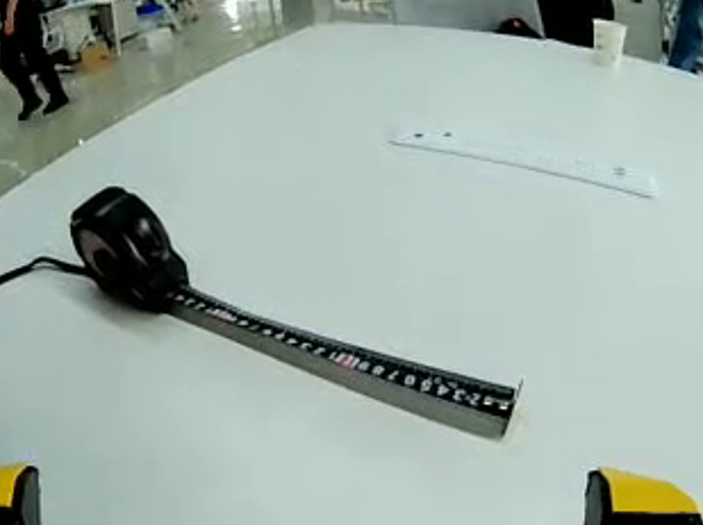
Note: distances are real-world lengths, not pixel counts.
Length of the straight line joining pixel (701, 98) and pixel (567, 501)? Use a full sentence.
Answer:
The Euclidean distance from pixel (701, 98) to pixel (567, 501) measures 0.685 m.
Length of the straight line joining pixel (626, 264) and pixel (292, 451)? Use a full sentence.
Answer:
The Euclidean distance from pixel (626, 264) to pixel (292, 451) measures 0.268 m.
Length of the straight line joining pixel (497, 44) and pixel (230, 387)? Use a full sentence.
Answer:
The Euclidean distance from pixel (497, 44) to pixel (230, 387) measures 0.777 m.
